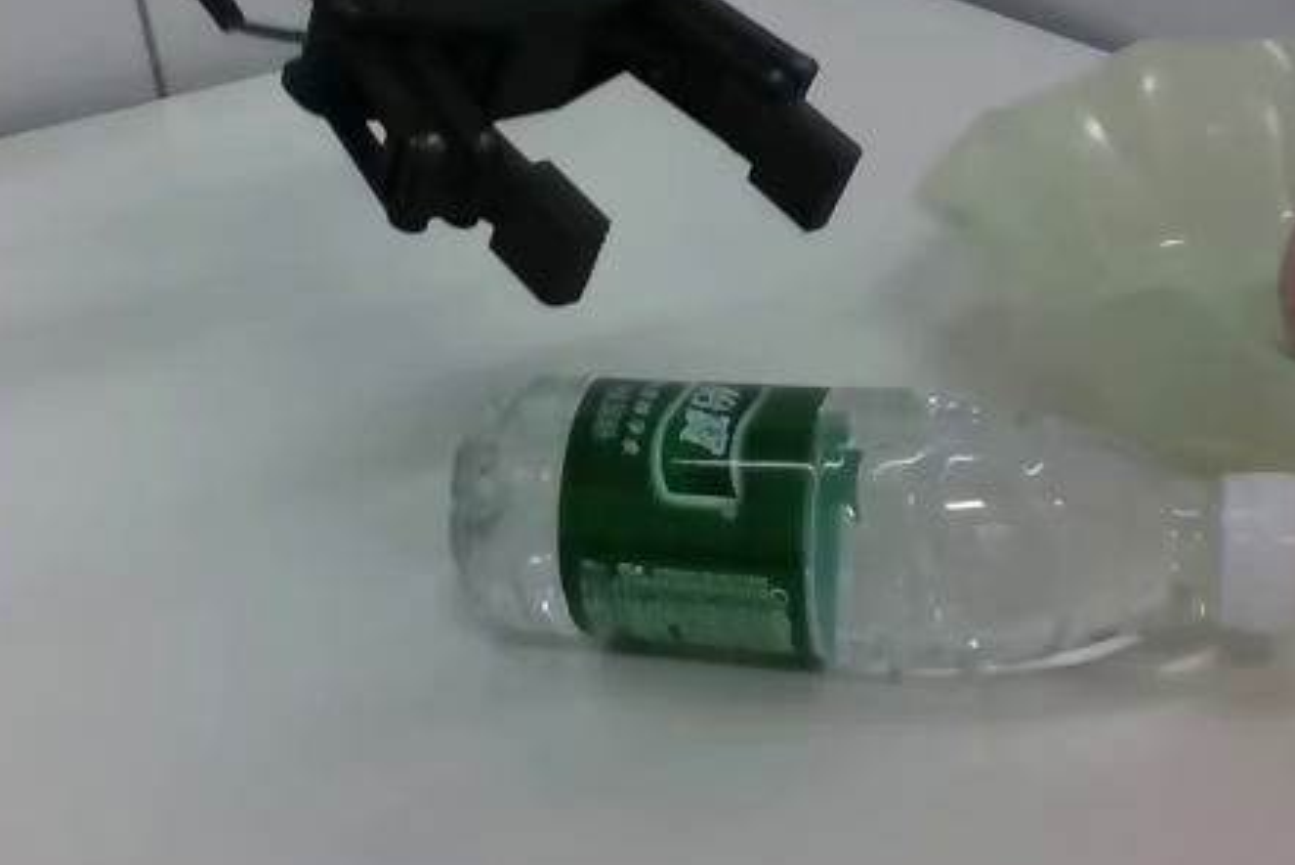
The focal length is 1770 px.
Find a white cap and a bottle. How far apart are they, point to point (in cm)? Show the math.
White cap: pixel (1264, 576), depth ≈ 35.1 cm
Bottle: pixel (886, 532), depth ≈ 36.4 cm
Offset across the image ≈ 7.1 cm
Depth offset = 36.4 - 35.1 = 1.3 cm
Straight-line distance = √(offset across the image² + depth offset²) = √(7.1² + 1.3²) = 7.2 cm
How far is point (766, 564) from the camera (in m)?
0.367
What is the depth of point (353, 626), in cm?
44.0
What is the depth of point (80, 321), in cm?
63.0
